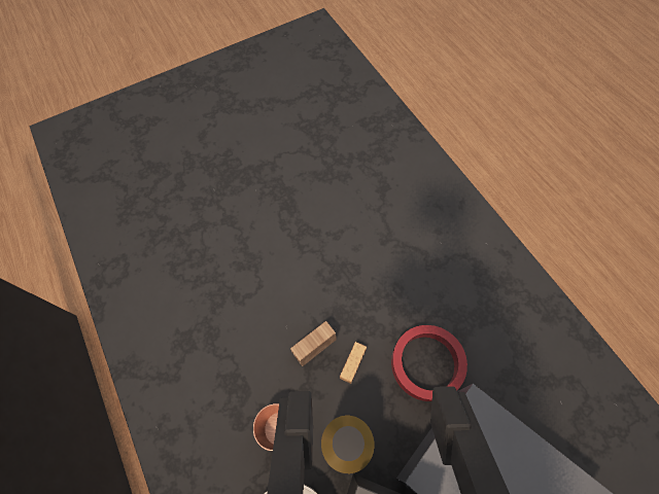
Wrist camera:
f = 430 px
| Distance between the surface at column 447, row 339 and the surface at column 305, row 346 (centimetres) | 19.5 centimetres |
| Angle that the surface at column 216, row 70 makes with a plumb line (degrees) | 90° |
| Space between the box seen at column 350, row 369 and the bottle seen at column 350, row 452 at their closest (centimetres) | 4.8 centimetres |
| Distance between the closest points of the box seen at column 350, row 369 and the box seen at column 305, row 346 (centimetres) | 2.7 centimetres |
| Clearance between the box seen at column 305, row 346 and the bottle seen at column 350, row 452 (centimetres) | 8.8 centimetres |
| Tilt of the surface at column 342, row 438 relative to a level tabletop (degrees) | 0° |
